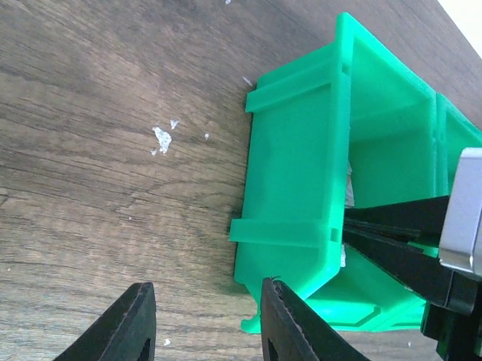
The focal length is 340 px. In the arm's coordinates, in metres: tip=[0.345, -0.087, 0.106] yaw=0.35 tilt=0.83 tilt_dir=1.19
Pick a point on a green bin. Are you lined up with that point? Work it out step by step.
Green bin: pixel (347, 103)
Spot straight below the gripper: (95, 270)
Error right in the image ≈ 0.102 m
Error up in the image ≈ 0.085 m
Image right, in the arm's axes = (cos(yaw), sin(yaw)) = (cos(0.35), sin(0.35)) = (0.939, 0.343)
Image up, in the arm's axes = (-sin(yaw), cos(yaw)) = (-0.343, 0.939)
Move = error right · image right + error up · image up = 0.102 · (0.939, 0.343) + 0.085 · (-0.343, 0.939) = (0.067, 0.115) m
New position = tip + move = (0.345, -0.087) + (0.067, 0.115) = (0.412, 0.028) m
Distance to move = √(0.067² + 0.115²) = 0.133 m
Lined up (within 0.02 m)? 0.133 ≥ 0.02, so no
